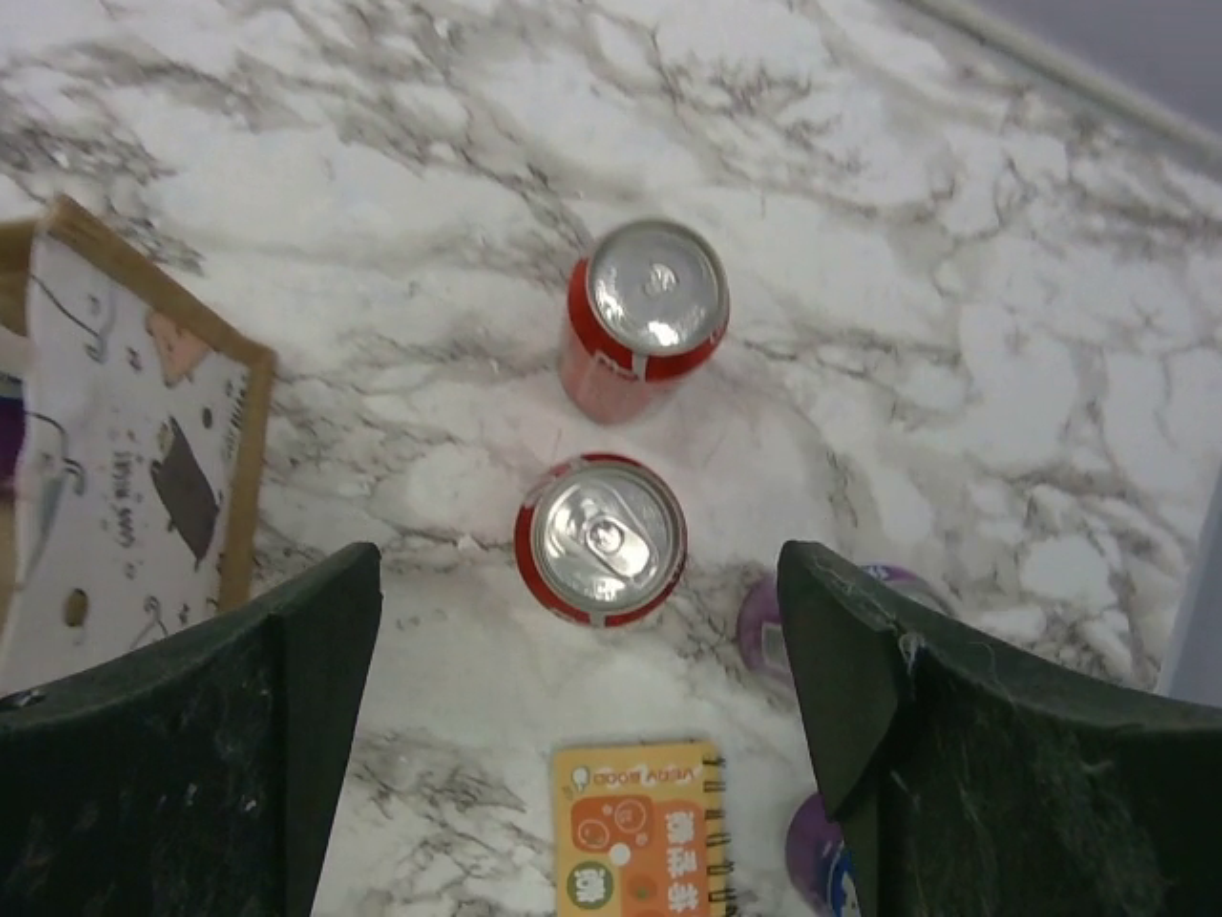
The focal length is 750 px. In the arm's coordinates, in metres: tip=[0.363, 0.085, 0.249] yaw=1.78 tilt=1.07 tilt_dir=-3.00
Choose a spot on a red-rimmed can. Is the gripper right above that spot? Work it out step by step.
Red-rimmed can: at (600, 530)
Where the gripper would land: (549, 576)
Offset right in the picture ~ 0.018 m
Offset up in the picture ~ 0.017 m
Picture right, in the arm's axes = (cos(yaw), sin(yaw)) = (cos(1.78), sin(1.78)) = (-0.208, 0.978)
Picture up, in the arm's axes = (-sin(yaw), cos(yaw)) = (-0.978, -0.208)
Move = offset right * picture right + offset up * picture up = 0.018 * (-0.208, 0.978) + 0.017 * (-0.978, -0.208) = (-0.020, 0.014) m
Goal = tip + move = (0.363, 0.085) + (-0.020, 0.014) = (0.343, 0.099) m
Distance to move = sqrt((-0.020)**2 + 0.014**2) = 0.024 m
Lined up (within 0.02 m)? 0.024 >= 0.02, so no
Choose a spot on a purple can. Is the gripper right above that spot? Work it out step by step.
Purple can: at (760, 644)
Where the gripper would land: (549, 576)
Offset right in the picture ~ 0.107 m
Offset up in the picture ~ -0.030 m
Picture right, in the arm's axes = (cos(yaw), sin(yaw)) = (cos(1.78), sin(1.78)) = (-0.208, 0.978)
Picture up, in the arm's axes = (-sin(yaw), cos(yaw)) = (-0.978, -0.208)
Move = offset right * picture right + offset up * picture up = 0.107 * (-0.208, 0.978) + (-0.030) * (-0.978, -0.208) = (0.007, 0.111) m
Goal = tip + move = (0.363, 0.085) + (0.007, 0.111) = (0.370, 0.196) m
Distance to move = sqrt(0.007**2 + 0.111**2) = 0.111 m
Lined up (within 0.02 m)? 0.111 >= 0.02, so no
